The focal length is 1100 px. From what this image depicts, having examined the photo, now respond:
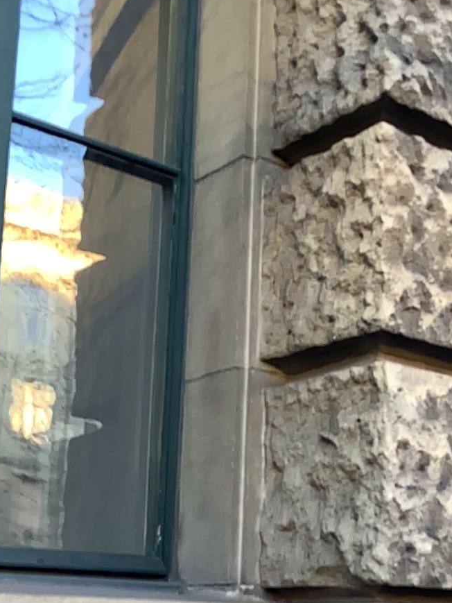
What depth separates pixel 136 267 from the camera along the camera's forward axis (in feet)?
11.4

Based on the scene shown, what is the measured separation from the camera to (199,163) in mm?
2724

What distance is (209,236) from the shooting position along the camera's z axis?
2.64m

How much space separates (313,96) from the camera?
2520 mm

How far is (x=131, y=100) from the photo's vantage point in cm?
392

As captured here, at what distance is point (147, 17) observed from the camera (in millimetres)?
3777

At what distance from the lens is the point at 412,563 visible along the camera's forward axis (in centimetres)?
215

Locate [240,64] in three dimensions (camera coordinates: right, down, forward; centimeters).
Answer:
(4, -56, 269)

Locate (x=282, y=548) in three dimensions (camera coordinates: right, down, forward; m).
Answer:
(0.12, 0.52, 2.26)

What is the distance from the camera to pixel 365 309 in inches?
88.9

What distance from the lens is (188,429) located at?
2540mm

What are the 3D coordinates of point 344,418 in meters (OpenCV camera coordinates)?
(0.25, 0.24, 2.26)
